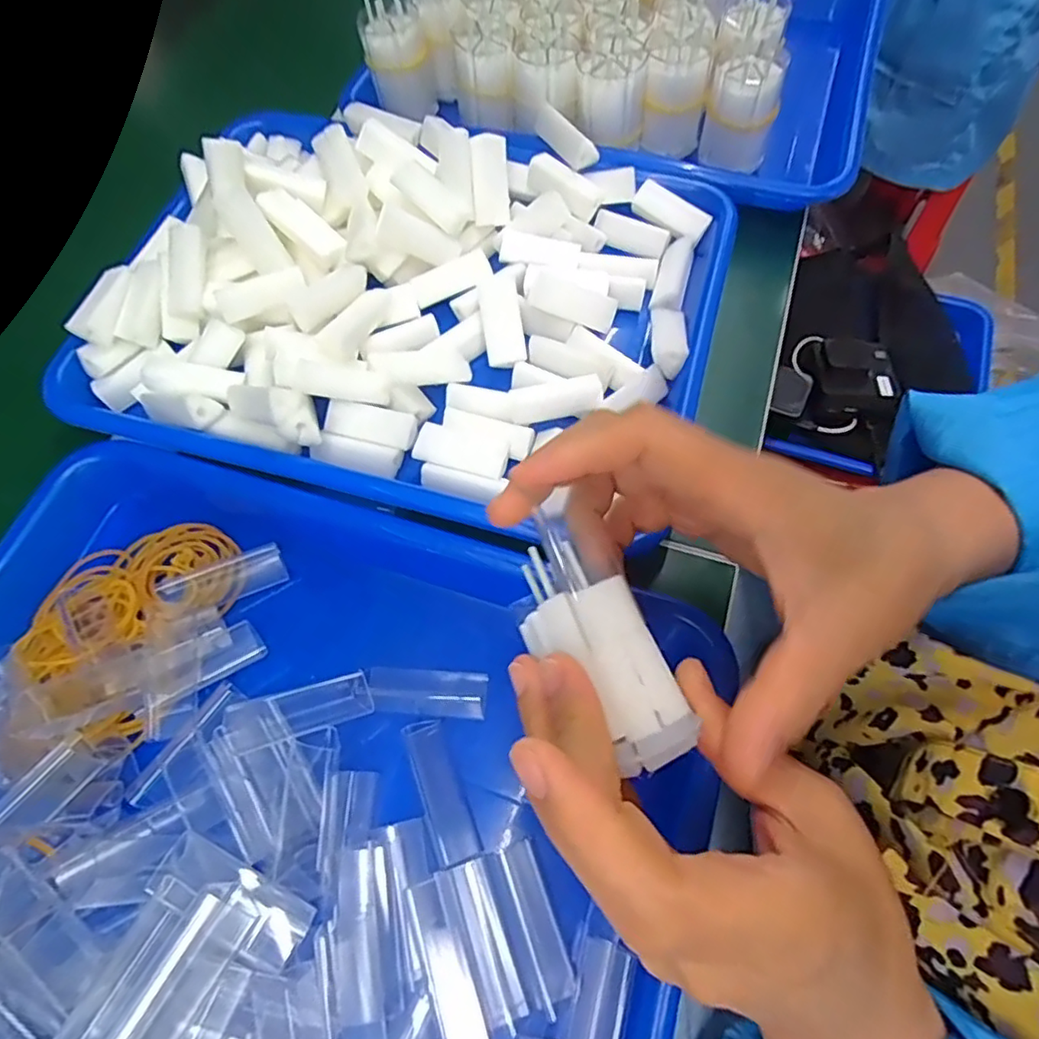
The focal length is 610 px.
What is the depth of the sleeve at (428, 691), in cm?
26.6
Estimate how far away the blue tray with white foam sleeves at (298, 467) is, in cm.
32.7
